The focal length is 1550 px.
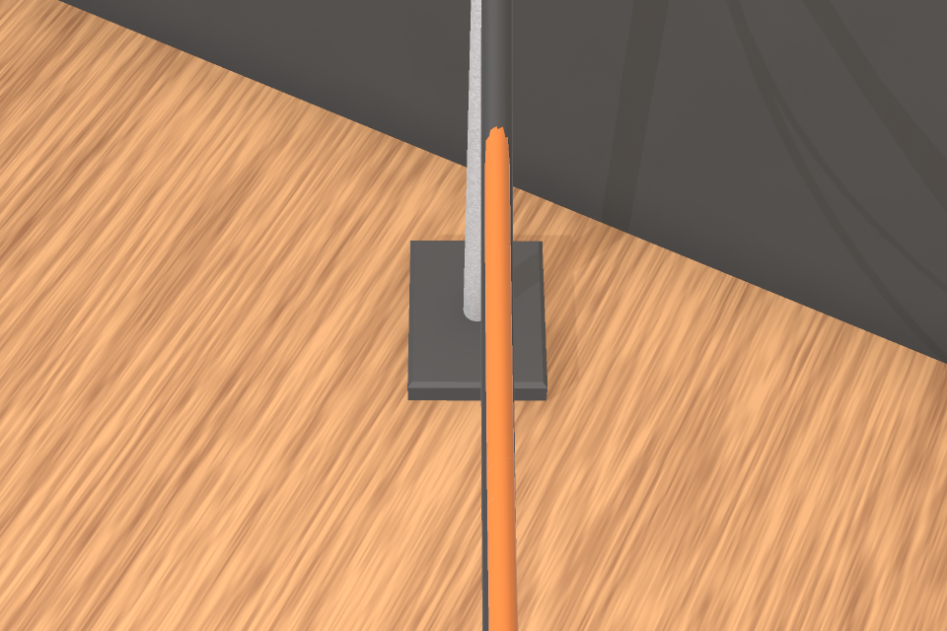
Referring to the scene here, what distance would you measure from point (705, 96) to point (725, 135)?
22 mm

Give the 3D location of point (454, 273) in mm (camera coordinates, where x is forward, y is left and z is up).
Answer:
(706, 9, 19)

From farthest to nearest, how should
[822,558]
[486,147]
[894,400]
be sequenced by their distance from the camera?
[894,400] > [822,558] > [486,147]

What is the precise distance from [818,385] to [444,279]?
17.5cm

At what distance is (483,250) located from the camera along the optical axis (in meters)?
0.436

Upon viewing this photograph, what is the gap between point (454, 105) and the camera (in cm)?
72.5

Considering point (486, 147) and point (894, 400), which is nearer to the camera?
point (486, 147)

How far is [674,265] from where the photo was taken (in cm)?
72.9

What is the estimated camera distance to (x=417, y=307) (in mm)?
696

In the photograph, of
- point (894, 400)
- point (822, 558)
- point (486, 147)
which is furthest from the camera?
point (894, 400)

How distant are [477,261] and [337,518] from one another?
124 millimetres

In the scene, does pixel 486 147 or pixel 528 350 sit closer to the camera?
pixel 486 147

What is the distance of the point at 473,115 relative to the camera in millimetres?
576

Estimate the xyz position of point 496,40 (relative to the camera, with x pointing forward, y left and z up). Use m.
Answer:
(0.445, -0.007, 0.079)

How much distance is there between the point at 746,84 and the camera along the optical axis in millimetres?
624

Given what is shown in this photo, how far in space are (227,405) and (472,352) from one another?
4.35 inches

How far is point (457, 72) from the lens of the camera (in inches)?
27.73

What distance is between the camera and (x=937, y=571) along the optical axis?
647 millimetres

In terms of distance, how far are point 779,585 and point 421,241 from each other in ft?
0.732

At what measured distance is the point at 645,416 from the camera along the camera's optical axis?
0.684 meters

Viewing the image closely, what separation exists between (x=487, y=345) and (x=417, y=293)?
11.18 inches

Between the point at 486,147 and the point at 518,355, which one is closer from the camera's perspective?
the point at 486,147

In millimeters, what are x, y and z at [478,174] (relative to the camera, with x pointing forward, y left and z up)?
(603, -2, 55)
